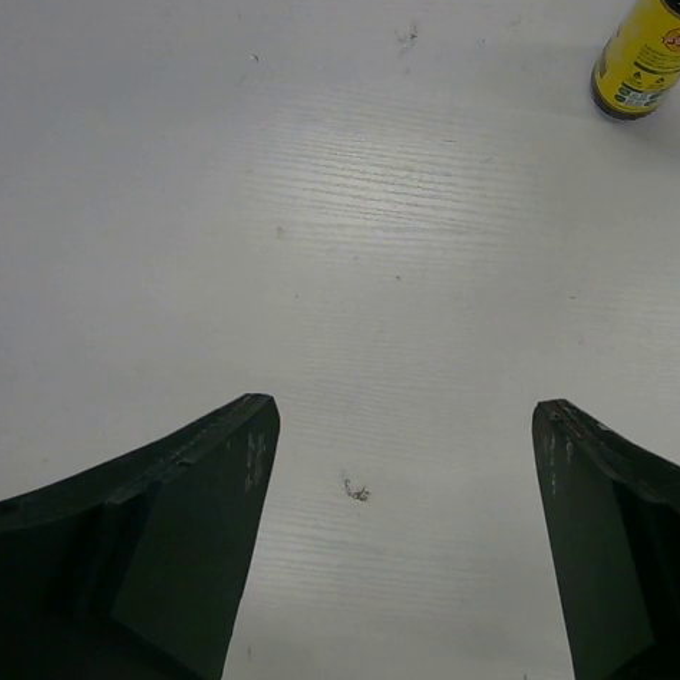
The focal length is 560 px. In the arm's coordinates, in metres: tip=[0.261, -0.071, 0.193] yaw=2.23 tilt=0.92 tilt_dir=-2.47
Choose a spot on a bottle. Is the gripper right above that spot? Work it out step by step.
Bottle: pixel (669, 26)
Going straight down, the gripper lands at: (416, 385)
Offset right in the picture ≈ 0.110 m
Offset up in the picture ≈ 0.158 m
Picture right, in the arm's axes = (cos(yaw), sin(yaw)) = (cos(2.23), sin(2.23)) = (-0.612, 0.790)
Picture up, in the arm's axes = (-sin(yaw), cos(yaw)) = (-0.790, -0.612)
Move = offset right × picture right + offset up × picture up = 0.110 × (-0.612, 0.790) + 0.158 × (-0.790, -0.612) = (-0.192, -0.010) m
Target = tip + move = (0.261, -0.071) + (-0.192, -0.010) = (0.069, -0.081) m
Length of the move = √((-0.192)² + (-0.010)²) = 0.192 m
Lined up (within 0.02 m)? 0.192 ≥ 0.02, so no
